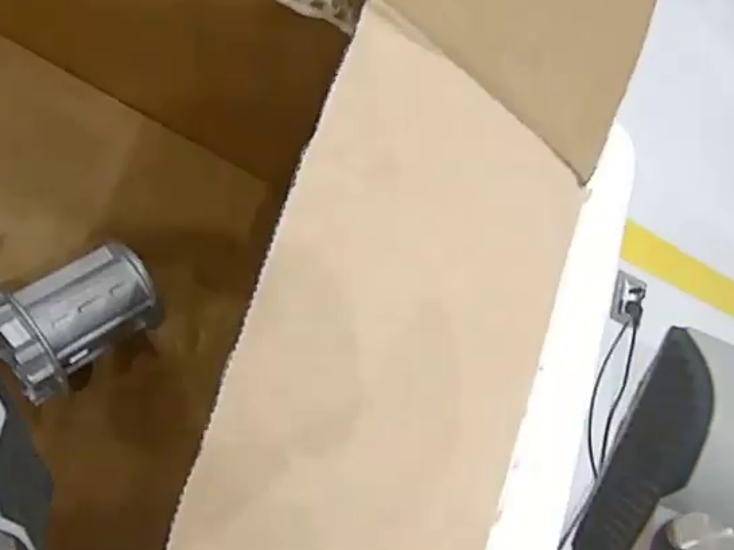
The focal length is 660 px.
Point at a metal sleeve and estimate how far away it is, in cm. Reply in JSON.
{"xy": [69, 320], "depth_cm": 26.9}
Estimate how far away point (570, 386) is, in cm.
51.6
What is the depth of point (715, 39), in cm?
166.5
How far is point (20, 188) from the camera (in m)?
0.295
